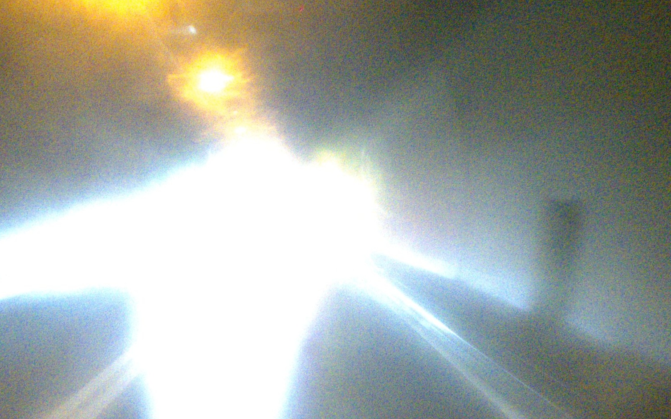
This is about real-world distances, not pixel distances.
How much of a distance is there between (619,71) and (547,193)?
275cm

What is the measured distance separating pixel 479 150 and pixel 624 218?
6196 mm

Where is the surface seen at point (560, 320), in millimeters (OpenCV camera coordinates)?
(2979, 1404, 9645)

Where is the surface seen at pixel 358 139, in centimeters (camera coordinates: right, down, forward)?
(233, -682, 7401)

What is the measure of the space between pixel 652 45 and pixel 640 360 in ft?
9.49

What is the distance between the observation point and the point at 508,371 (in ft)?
22.0

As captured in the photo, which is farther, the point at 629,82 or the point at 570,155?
the point at 570,155

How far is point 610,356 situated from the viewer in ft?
23.5

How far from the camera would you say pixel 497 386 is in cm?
659

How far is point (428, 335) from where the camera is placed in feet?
30.6

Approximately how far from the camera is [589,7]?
27.1 ft

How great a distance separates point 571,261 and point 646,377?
12.9 ft

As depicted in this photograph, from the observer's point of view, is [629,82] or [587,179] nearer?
[629,82]

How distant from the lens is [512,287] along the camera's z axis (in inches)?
422

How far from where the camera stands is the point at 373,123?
243 feet

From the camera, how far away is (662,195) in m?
7.01

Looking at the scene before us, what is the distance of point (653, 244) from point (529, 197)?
3.49m

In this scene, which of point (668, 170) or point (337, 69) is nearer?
point (668, 170)

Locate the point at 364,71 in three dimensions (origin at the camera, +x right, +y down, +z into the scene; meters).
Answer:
(2.95, -13.41, 73.27)

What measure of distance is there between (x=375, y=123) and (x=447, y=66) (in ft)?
196

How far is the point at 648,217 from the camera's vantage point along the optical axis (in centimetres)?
743

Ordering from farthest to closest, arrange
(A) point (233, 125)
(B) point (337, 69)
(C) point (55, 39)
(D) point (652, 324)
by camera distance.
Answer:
(B) point (337, 69), (A) point (233, 125), (C) point (55, 39), (D) point (652, 324)

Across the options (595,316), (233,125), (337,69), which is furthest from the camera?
(337,69)
